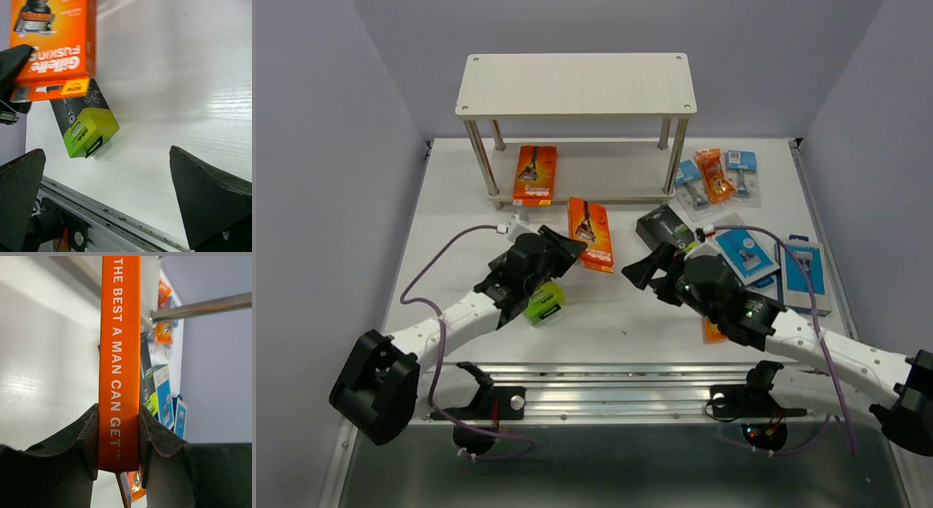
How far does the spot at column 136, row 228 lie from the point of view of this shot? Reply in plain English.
Seen from the camera, the spot at column 136, row 228 lies at a depth of 35.5 centimeters.
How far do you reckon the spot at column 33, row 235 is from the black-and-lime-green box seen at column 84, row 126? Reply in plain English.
The spot at column 33, row 235 and the black-and-lime-green box seen at column 84, row 126 sit about 24.9 centimeters from each other.
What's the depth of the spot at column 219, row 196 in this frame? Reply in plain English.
The range from the camera to the spot at column 219, row 196 is 8.2 centimeters.
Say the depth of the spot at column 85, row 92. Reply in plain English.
In camera coordinates, the spot at column 85, row 92 has a depth of 22.1 centimeters.
